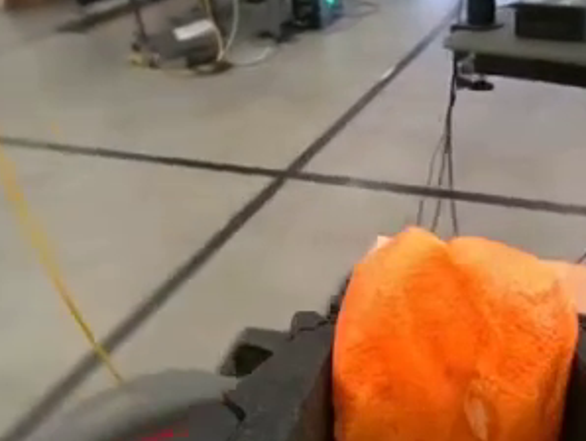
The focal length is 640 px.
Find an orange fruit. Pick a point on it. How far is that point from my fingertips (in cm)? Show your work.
Where the fingertips would meet: pixel (441, 342), depth ≈ 11.0 cm
Orange fruit: pixel (455, 371), depth ≈ 8.9 cm
Ahead = object depth - fingertip depth = 8.9 - 11.0 = -2.1 cm
Right of the fingertips ≈ 0.0 cm
Down from the fingertips ≈ 0.0 cm
Total distance = sqrt(ahead^2 + right^2 + down^2) = sqrt((-2.1)^2 + 0.0^2 + 0.0^2) = 2.1 cm
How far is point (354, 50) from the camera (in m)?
4.233
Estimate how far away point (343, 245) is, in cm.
231.4
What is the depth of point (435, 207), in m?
2.490
